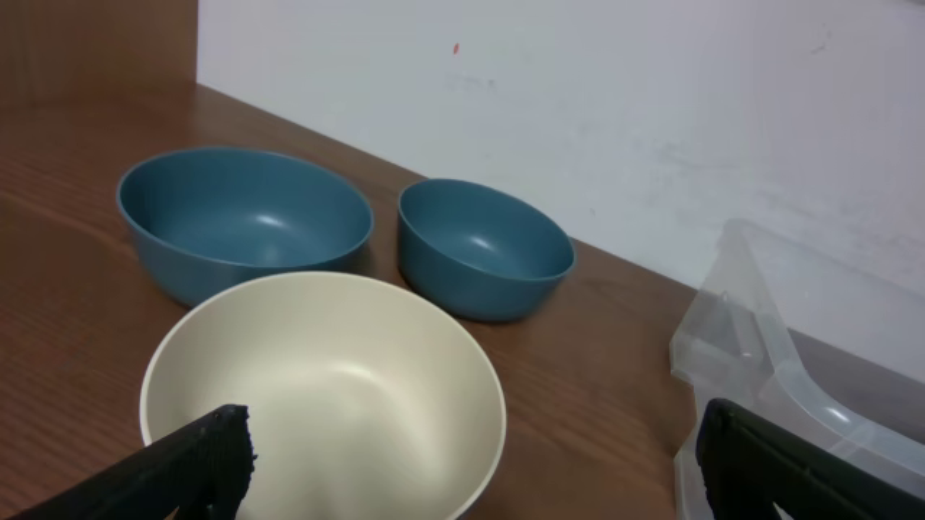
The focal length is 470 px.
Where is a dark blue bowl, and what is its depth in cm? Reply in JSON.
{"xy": [486, 253], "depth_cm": 50.0}
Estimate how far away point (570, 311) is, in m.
0.47
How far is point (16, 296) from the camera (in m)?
0.29
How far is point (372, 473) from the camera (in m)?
0.26
